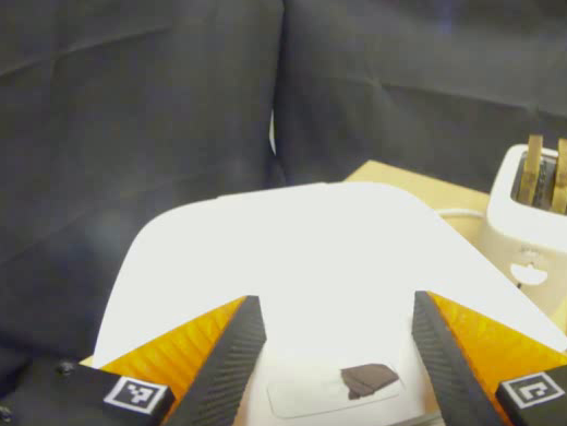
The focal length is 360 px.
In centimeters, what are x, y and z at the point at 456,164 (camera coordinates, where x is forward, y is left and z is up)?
(63.8, -35.0, 10.3)

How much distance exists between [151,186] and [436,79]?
0.605m

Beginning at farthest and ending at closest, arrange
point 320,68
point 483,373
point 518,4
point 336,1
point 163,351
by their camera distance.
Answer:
point 320,68 → point 336,1 → point 518,4 → point 163,351 → point 483,373

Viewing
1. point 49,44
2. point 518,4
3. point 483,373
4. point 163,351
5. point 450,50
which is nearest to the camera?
point 483,373

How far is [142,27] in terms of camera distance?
499mm

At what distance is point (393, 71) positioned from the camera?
59.6 centimetres

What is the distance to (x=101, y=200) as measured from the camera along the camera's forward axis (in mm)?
621

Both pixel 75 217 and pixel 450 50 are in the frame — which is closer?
pixel 450 50

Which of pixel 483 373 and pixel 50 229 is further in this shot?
pixel 50 229

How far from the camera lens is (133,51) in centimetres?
51.5

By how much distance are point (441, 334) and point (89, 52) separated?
63.5cm

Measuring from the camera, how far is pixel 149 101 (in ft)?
1.915

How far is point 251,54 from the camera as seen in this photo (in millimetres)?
645

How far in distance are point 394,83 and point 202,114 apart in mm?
391

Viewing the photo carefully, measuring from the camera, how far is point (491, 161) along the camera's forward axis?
1.915 ft

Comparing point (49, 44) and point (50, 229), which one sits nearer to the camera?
point (49, 44)

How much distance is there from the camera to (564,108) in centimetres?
42.7

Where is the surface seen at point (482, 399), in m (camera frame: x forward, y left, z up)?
(0.069, -0.048, -0.059)

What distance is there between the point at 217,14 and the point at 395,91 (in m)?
0.396

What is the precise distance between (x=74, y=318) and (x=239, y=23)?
32.25 inches

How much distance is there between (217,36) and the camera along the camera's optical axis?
23.05 inches

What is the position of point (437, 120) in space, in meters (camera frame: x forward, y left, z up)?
(0.604, -0.299, 0.197)

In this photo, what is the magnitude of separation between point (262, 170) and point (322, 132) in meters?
0.178
